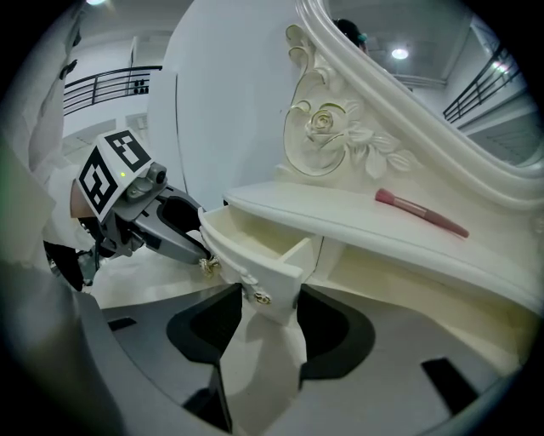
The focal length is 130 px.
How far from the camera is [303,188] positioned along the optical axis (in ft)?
0.647

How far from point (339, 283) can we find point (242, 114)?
46.2cm

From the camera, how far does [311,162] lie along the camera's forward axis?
8.09 inches

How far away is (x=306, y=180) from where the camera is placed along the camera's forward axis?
0.732 ft

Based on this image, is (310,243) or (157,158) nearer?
(310,243)

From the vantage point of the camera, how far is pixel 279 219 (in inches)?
4.46

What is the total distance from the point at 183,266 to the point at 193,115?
0.838 metres

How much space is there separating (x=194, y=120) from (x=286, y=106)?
2.203 feet

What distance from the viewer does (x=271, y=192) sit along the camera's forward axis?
0.157 m

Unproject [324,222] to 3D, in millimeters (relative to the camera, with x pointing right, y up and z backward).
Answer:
(39, -2, -91)

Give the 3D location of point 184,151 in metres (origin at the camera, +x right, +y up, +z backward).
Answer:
(-0.691, 0.549, -0.827)

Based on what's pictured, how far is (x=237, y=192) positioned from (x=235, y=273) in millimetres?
121

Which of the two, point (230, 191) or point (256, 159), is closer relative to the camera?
point (230, 191)

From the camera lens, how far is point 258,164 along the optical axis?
1.115ft

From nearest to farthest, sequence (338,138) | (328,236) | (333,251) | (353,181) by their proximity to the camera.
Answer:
(328,236) < (333,251) < (338,138) < (353,181)

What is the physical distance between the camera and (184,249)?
12.7cm

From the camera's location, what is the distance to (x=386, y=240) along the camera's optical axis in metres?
0.067

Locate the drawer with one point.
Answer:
(247, 248)
